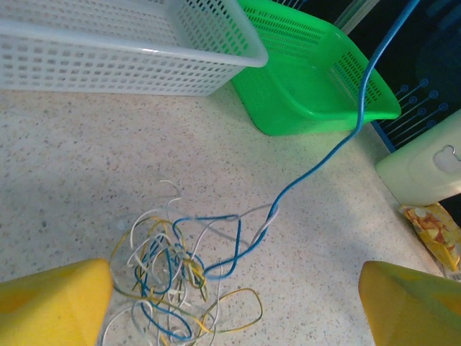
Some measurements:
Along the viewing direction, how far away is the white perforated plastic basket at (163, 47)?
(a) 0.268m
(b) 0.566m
(a) 0.268m
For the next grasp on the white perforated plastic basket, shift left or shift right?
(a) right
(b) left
(b) left
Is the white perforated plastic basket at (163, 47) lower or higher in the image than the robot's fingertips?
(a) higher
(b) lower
(a) higher
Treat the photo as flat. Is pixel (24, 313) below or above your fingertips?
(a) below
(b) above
(a) below
